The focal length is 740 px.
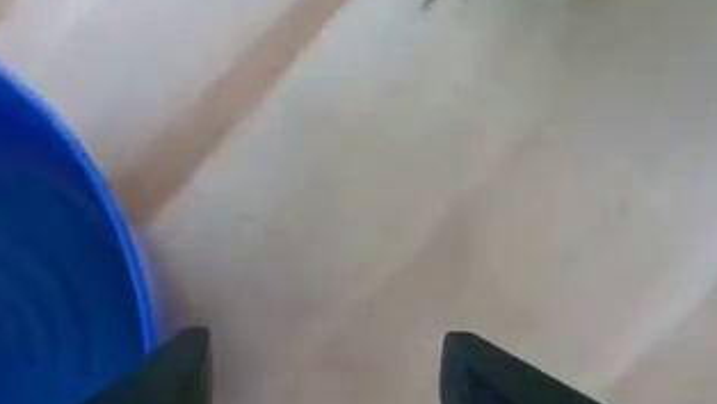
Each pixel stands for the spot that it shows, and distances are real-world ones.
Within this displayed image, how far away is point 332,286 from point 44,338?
6.2 centimetres

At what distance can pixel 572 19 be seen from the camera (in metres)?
0.148

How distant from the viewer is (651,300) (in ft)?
0.457

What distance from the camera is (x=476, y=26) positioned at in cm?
15.0

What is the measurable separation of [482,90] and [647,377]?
0.061 metres

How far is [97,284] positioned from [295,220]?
0.044 m

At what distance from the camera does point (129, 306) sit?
14.6 centimetres

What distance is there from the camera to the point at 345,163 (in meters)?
0.149

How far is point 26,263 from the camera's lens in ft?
0.496

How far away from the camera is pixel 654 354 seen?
0.452 ft

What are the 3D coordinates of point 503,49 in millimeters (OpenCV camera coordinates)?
(27, -29, 149)

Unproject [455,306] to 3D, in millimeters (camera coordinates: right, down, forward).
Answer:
(18, 20, 143)

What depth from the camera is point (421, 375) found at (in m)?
0.142

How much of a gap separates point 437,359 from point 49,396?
81 millimetres

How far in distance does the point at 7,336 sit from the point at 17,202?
0.029m

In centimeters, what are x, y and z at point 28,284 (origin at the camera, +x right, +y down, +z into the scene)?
(-7.1, 1.8, 15.1)

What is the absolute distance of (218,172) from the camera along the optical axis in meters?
0.152

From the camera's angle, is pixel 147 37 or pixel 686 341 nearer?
pixel 686 341

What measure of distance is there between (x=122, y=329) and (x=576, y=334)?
0.290ft
